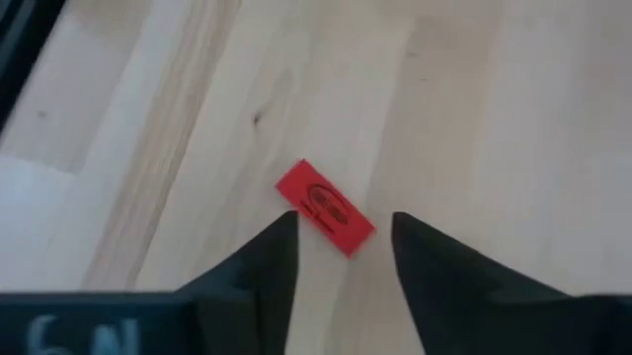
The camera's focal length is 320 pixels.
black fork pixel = Not found.
